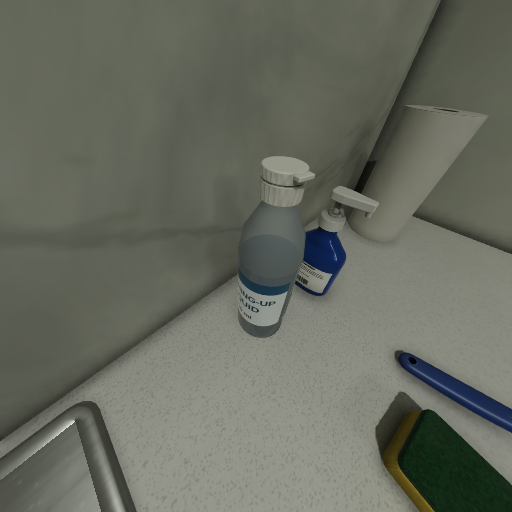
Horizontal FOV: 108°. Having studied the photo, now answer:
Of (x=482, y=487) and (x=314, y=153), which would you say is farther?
(x=314, y=153)

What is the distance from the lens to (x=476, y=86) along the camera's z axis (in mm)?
354

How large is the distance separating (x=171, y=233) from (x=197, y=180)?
0.057 m

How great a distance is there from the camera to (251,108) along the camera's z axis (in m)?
0.174

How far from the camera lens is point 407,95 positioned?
419 millimetres

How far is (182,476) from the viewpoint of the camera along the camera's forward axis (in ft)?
0.529

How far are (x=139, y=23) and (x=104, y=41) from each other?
0.072ft

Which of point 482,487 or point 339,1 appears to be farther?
point 339,1

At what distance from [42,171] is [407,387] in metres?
0.379

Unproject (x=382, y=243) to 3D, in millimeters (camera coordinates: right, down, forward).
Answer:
(283, -28, 414)

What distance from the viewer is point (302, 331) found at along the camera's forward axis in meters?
0.260

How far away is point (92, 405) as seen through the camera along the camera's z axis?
0.188 metres

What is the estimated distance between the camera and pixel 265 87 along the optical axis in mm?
173

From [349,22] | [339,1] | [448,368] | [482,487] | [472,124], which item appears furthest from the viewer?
[472,124]

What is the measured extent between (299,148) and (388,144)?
201 mm

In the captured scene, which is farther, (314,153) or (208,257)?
(314,153)

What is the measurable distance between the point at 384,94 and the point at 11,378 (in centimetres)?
65.5

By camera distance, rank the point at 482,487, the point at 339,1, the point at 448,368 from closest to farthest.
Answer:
the point at 482,487 → the point at 339,1 → the point at 448,368

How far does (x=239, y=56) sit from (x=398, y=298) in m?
0.377

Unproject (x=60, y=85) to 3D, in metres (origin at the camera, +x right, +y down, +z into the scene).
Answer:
(-0.097, -0.084, 0.092)

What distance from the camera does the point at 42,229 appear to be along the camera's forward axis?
114 mm

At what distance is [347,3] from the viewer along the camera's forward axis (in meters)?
0.189

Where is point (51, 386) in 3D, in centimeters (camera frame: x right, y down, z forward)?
(-19.5, 12.5, 17.7)
